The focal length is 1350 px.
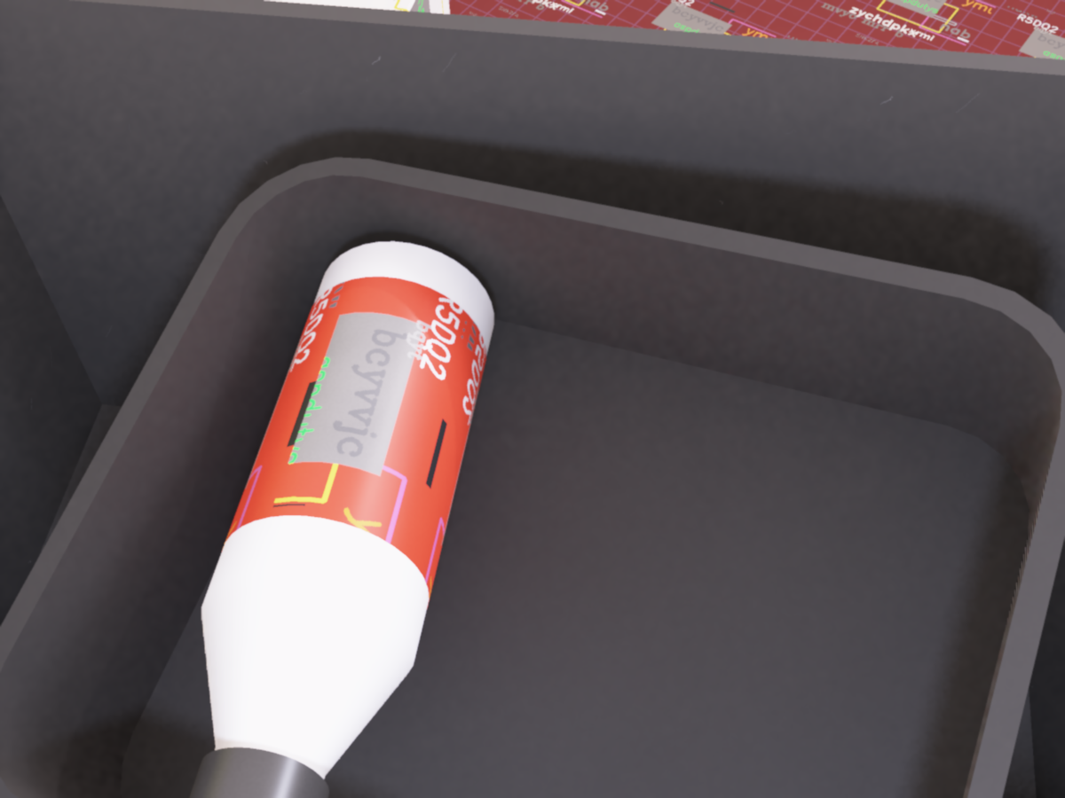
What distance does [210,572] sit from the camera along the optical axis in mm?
414

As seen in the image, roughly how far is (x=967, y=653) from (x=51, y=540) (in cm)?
24.1

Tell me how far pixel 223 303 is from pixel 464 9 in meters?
1.90

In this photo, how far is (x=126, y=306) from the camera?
528mm

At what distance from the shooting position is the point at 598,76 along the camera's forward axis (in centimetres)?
40.0

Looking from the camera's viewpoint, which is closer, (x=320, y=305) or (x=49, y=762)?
(x=49, y=762)

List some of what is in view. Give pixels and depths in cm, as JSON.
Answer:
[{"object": "bottle", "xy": [342, 520], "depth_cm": 32.7}]

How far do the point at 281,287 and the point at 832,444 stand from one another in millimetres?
171

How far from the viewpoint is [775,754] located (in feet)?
1.16

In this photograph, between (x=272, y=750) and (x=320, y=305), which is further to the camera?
(x=320, y=305)

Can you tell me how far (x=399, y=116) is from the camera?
1.394 ft

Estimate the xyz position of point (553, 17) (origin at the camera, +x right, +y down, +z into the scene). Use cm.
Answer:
(3.4, -61.4, 217.3)

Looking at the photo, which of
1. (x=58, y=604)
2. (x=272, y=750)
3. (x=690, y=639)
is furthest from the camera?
(x=690, y=639)

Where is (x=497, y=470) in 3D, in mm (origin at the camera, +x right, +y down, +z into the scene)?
(-11, 22, 411)

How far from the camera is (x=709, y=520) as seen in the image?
1.275 ft

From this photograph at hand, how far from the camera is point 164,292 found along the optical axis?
1.694ft

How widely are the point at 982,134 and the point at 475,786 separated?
0.775ft

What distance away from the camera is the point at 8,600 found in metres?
0.52
